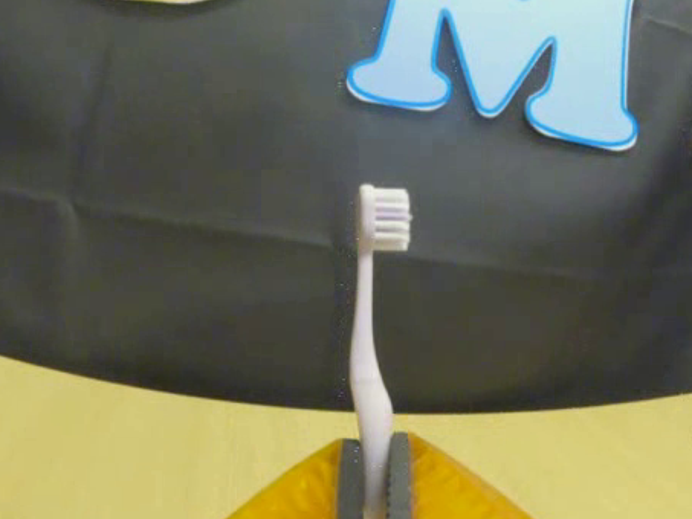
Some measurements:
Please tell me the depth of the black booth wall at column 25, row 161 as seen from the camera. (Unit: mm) approximately 512 millimeters
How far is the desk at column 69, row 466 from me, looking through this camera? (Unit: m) approximately 0.330 meters
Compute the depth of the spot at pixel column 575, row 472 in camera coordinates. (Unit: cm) approximately 44.9 centimeters
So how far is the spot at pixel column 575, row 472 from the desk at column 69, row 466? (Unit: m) approximately 0.496 meters
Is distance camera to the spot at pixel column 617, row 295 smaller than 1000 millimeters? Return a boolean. true
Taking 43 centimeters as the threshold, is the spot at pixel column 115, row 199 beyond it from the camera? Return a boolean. true
